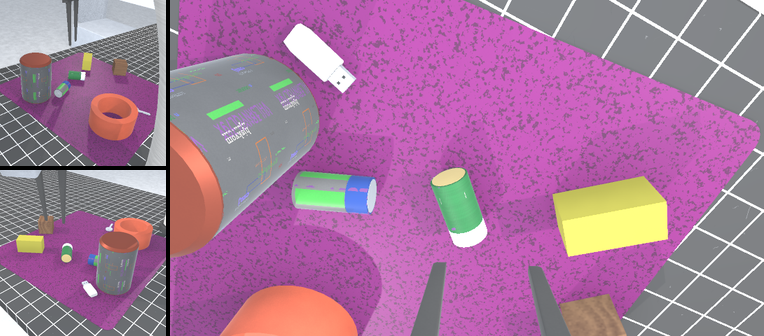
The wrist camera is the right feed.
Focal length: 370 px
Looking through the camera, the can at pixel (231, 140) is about 0.16 m away.
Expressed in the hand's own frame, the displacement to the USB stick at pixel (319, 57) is 0.10 m left, 0.08 m up and 0.09 m forward.
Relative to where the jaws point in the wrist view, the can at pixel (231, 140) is 0.05 m up.
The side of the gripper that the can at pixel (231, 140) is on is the left.
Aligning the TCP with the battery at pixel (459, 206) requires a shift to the left.
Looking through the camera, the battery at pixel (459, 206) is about 0.24 m away.
